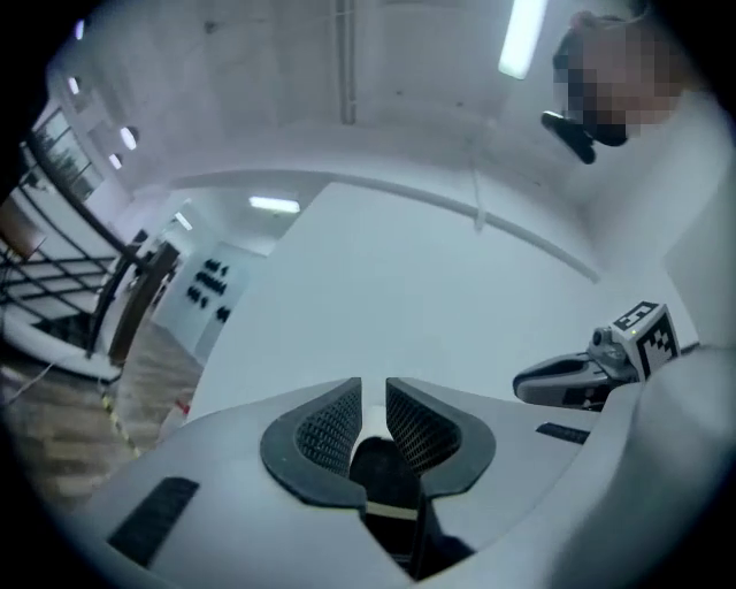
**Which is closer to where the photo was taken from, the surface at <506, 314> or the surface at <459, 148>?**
surface at <506, 314>

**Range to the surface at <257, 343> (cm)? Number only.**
61.1

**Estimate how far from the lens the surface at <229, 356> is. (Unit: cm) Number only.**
58.0

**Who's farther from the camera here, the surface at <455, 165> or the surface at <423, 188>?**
surface at <455, 165>

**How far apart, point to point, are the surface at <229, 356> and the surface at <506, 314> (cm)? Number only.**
122.9

